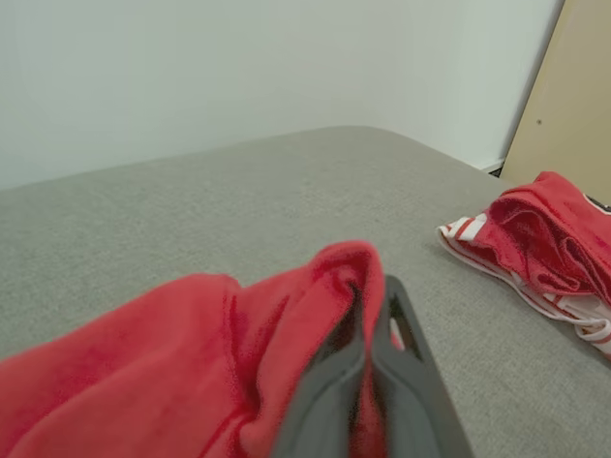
1. What's the distance to the spot at pixel (112, 98) from the camera position? Measure in centimetres. Number only.
49.1
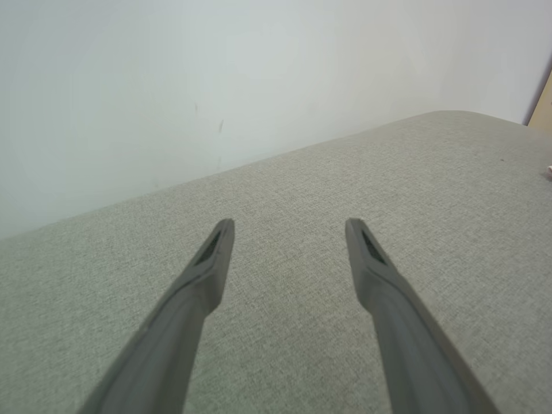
2. What's the distance to the spot at pixel (152, 189) from the camera position? Measure in centimetres. Number only.
42.6
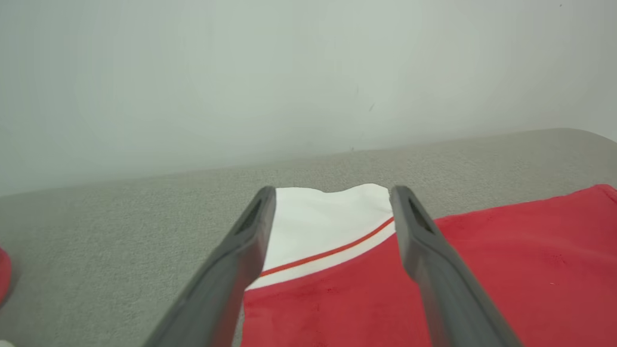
3. What's the distance to the spot at pixel (215, 52) from the camera position? Measure in centimetres. Number only.
41.5
